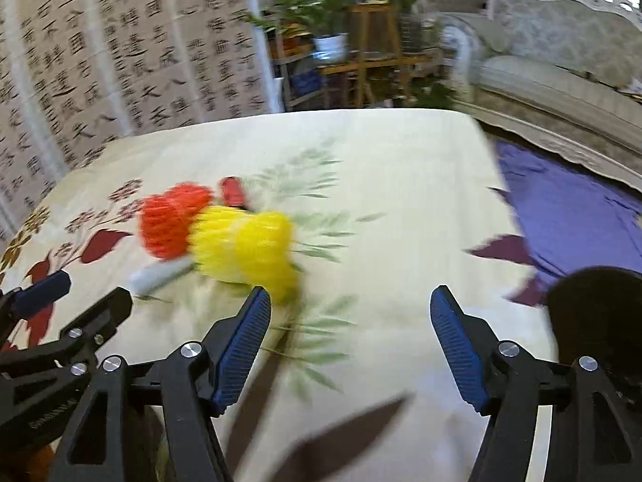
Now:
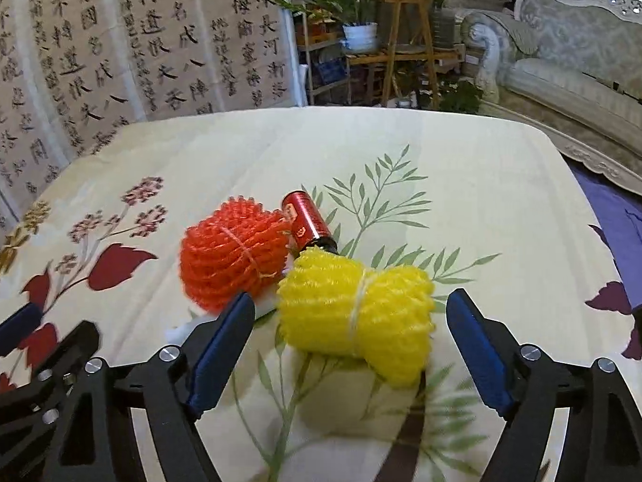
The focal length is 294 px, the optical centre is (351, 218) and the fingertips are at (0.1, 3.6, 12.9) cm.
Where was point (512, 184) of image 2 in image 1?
[420, 160]
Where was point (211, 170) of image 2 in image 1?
[179, 171]
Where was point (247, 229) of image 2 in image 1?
[183, 199]
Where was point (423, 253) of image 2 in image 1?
[318, 216]
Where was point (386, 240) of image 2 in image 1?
[292, 208]
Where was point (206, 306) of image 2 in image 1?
[156, 253]
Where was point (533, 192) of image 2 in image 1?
[439, 165]
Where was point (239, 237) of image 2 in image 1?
[177, 205]
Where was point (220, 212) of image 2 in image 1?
[170, 192]
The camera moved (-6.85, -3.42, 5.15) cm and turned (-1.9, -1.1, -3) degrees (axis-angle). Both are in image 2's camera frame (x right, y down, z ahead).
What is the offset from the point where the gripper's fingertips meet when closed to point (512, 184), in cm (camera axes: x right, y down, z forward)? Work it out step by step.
In image 1: (420, 160)
Lens distortion: too large to triangulate
Depth by eye ~ 23.2 cm
Right of the camera ~ 14.3 cm
Down from the camera ~ -3.0 cm
From the fingertips = (right, down, depth) - fingertips = (14.3, -3.0, 23.2) - (0.1, 3.6, 12.9) = (14.2, -6.6, 10.3) cm
Between the fingers? no
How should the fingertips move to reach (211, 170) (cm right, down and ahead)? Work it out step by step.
In image 1: (179, 171)
Lens distortion: too large to triangulate
Depth by eye ~ 28.4 cm
Right of the camera ~ -14.9 cm
Down from the camera ~ -5.1 cm
From the fingertips = (right, down, depth) - fingertips = (-14.9, -5.1, 28.4) - (0.1, 3.6, 12.9) = (-15.0, -8.7, 15.5) cm
Between the fingers? no
